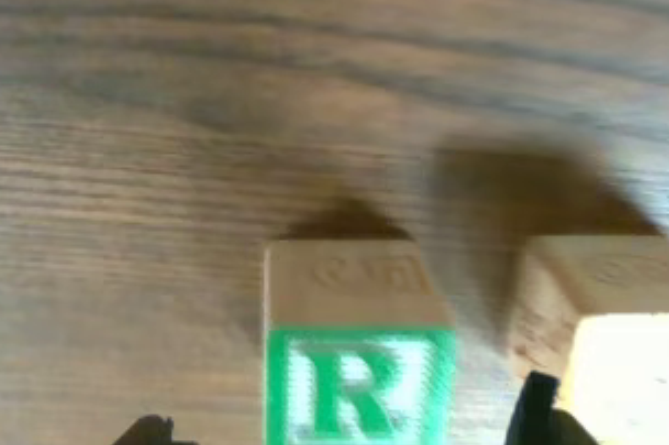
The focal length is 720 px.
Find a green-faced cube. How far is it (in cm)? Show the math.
Location: (362, 340)
Edge pixels: (267, 355), (454, 355)
Size in the image = 454 - 267 = 187 px
Physical size ≈ 3.0 cm
Distance from the camera = focal length × physical size / size in the image = 720 × 3.0 / 187 = 11.6 cm
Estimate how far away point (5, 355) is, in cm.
14.5
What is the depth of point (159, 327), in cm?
14.5
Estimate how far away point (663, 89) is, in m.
0.131
